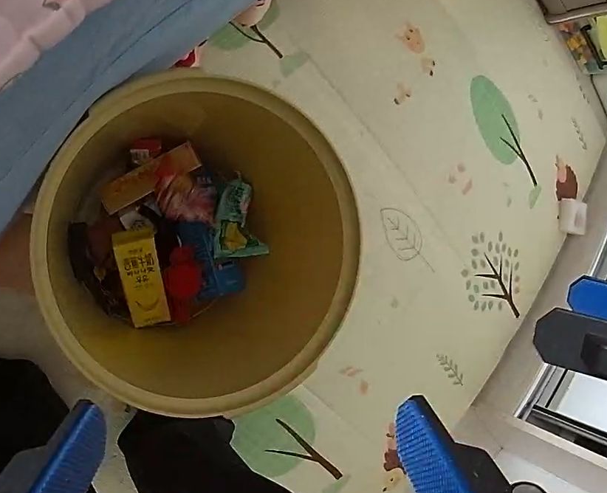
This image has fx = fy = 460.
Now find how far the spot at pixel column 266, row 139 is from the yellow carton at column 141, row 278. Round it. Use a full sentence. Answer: The distance of the yellow carton at column 141, row 278 from the spot at pixel column 266, row 139 is about 22 cm.
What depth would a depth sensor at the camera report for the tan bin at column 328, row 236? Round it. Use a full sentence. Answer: The distance from the camera to the tan bin at column 328, row 236 is 44 cm.
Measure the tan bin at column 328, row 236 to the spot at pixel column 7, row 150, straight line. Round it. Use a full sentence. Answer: The vector from the tan bin at column 328, row 236 to the spot at pixel column 7, row 150 has a length of 31 cm.
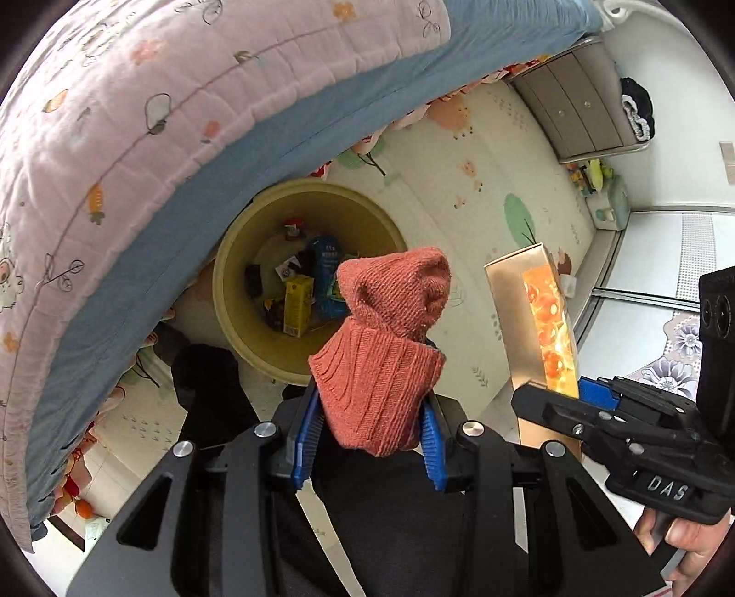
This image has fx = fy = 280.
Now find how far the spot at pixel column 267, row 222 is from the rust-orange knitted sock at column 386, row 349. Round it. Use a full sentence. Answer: The distance of the rust-orange knitted sock at column 386, row 349 from the spot at pixel column 267, row 222 is about 43 cm.
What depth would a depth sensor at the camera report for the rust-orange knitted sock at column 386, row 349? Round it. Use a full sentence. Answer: The distance from the camera to the rust-orange knitted sock at column 386, row 349 is 9 cm.
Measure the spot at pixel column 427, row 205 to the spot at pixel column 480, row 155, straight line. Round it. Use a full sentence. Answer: The vector from the spot at pixel column 427, row 205 to the spot at pixel column 480, row 155 has a length of 28 cm.
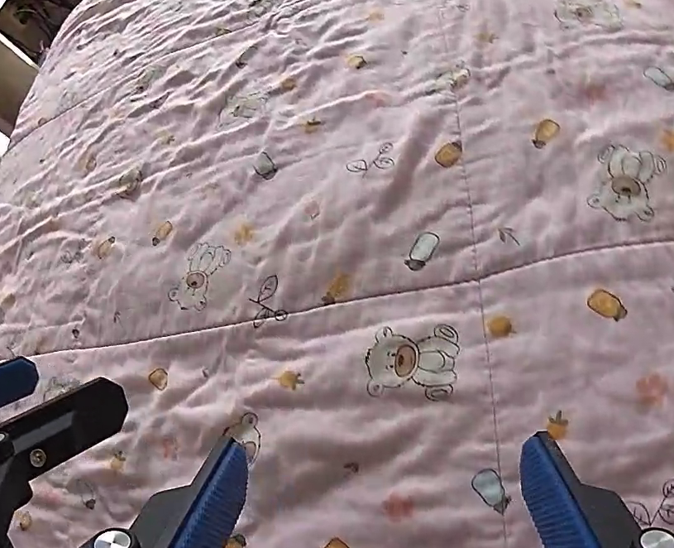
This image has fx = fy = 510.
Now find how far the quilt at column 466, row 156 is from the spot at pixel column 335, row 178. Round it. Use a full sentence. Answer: The distance of the spot at pixel column 335, row 178 from the quilt at column 466, row 156 is about 10 cm.
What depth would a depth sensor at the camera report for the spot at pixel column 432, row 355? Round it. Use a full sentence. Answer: The distance from the camera to the spot at pixel column 432, row 355 is 30 cm.
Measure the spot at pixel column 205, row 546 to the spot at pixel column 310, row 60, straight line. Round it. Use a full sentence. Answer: The vector from the spot at pixel column 205, row 546 to the spot at pixel column 310, row 60 has a length of 44 cm.
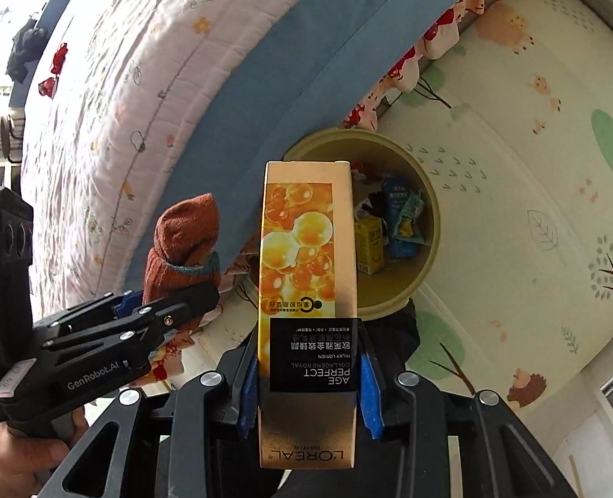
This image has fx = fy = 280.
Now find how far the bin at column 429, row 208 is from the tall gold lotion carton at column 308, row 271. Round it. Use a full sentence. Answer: The distance of the tall gold lotion carton at column 308, row 271 from the bin at column 429, row 208 is about 33 cm.
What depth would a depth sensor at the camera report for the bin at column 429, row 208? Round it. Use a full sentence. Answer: The distance from the camera to the bin at column 429, row 208 is 37 cm.
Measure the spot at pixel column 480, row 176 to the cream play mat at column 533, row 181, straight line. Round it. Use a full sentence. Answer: The vector from the spot at pixel column 480, row 176 to the cream play mat at column 533, row 181 has a length of 14 cm.
